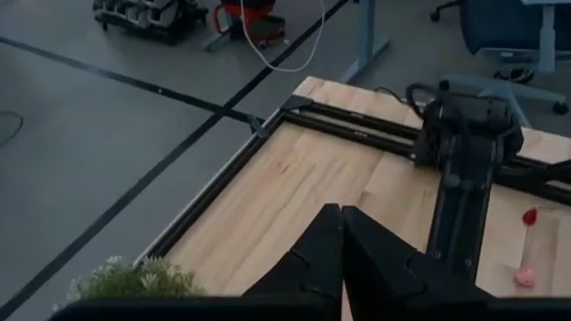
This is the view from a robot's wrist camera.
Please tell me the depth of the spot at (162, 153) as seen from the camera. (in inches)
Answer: 85.3 inches
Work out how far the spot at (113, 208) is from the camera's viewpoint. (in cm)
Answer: 190.7 centimeters
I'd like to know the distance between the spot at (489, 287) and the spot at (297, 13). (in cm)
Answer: 313.6 centimeters
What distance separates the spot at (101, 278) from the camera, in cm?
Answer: 38.5 centimeters
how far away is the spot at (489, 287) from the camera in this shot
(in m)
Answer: 0.534 meters
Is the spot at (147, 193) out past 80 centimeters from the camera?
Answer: yes
